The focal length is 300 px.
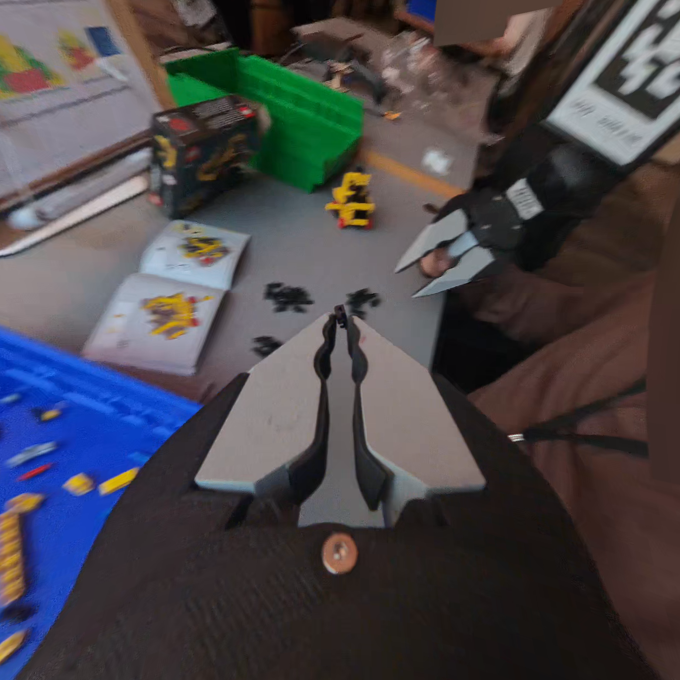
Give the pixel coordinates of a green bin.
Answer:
[295,117]

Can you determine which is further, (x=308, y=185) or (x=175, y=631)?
(x=308, y=185)

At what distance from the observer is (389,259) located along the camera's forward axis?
488 millimetres

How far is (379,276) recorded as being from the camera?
45.9 centimetres

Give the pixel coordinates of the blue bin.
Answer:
[65,397]

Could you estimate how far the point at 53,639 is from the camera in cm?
4.4

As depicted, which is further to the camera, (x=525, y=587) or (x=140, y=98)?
(x=140, y=98)

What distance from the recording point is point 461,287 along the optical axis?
0.480 m

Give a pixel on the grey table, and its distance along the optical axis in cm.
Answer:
(295, 240), 46.3 cm

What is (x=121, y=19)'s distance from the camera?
0.361 m

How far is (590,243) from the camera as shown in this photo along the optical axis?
236.4cm

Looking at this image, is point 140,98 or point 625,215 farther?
point 625,215

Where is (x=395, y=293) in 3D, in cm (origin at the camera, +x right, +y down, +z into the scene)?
(8.3, -6.9, 44.4)

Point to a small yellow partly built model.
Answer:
[351, 201]

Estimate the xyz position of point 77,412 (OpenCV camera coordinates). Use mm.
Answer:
(-225, 62, 256)

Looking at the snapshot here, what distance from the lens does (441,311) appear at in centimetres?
44.4

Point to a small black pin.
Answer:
(340, 311)

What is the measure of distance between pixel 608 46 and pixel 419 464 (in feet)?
3.019

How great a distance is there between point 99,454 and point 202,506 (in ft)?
0.836

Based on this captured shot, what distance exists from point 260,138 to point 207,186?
11.1 cm

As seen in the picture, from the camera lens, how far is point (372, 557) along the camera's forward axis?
0.159 ft

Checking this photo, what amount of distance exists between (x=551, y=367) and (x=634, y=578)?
19.6 cm
